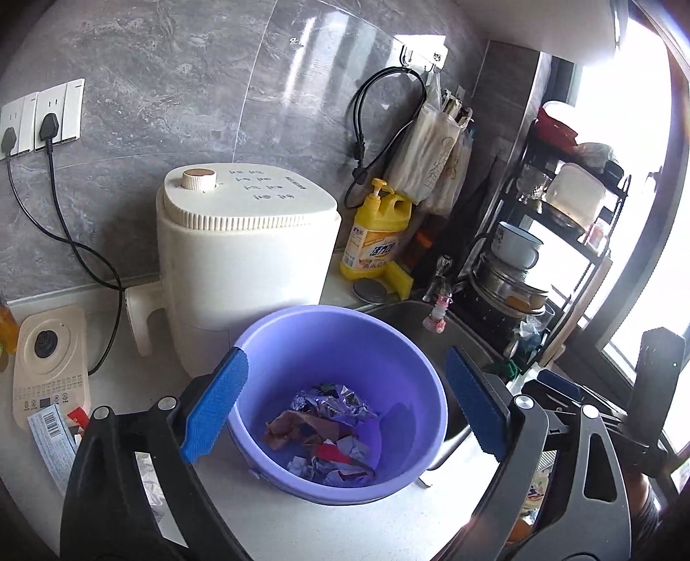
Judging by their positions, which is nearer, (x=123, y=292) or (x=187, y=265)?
(x=187, y=265)

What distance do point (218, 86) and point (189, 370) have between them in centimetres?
40.4

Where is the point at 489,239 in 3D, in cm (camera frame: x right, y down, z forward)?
(39.5, -10.1, 64.4)

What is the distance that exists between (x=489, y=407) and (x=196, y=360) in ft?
1.018

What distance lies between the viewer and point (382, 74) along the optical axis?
0.407 meters

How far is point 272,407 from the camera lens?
30.3cm

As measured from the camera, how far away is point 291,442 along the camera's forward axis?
27.5 centimetres

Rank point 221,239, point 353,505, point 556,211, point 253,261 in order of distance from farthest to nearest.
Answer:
point 556,211
point 253,261
point 221,239
point 353,505

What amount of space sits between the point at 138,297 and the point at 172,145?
0.223 meters

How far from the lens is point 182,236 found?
0.187 meters

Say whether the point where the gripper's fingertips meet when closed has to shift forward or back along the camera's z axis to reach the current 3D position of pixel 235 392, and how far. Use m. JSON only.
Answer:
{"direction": "back", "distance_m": 0.036}

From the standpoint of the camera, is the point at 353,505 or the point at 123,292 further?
the point at 123,292

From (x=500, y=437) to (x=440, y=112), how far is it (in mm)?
600

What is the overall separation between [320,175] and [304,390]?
1.258 ft

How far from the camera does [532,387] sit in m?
0.149

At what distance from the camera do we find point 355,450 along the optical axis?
0.255 m

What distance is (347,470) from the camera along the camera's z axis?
0.702 ft

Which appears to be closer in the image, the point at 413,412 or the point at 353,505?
the point at 353,505

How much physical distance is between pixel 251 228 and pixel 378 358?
193mm

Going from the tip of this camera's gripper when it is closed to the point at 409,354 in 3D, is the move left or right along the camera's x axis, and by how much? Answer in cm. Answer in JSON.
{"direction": "right", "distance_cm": 6.8}

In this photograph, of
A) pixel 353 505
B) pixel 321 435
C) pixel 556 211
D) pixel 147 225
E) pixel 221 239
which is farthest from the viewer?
pixel 556 211

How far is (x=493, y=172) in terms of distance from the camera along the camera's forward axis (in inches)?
22.99

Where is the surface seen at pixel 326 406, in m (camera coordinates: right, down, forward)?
(-0.021, 0.151, 0.282)

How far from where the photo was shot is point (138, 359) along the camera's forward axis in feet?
0.982

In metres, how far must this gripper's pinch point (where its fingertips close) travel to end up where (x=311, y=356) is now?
0.183

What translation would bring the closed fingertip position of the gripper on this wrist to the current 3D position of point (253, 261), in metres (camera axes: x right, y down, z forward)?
(-0.079, -0.048, 0.092)

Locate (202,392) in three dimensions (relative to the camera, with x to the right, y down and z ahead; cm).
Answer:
(-4.8, 3.9, 7.5)
